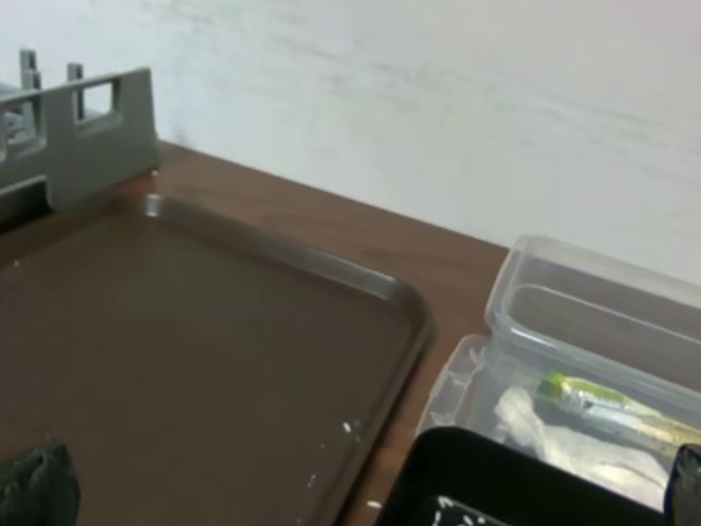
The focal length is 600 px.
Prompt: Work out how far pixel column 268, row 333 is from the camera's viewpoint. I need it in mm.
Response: Estimated at 409 mm.

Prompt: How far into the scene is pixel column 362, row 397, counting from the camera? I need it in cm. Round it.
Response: 37 cm from the camera.

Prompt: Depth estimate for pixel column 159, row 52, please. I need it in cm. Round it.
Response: About 65 cm from the camera.

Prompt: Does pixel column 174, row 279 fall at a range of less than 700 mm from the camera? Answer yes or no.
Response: yes

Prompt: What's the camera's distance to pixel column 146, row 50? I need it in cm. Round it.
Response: I'd estimate 66 cm.

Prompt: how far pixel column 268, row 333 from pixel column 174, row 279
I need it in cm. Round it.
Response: The distance is about 9 cm.

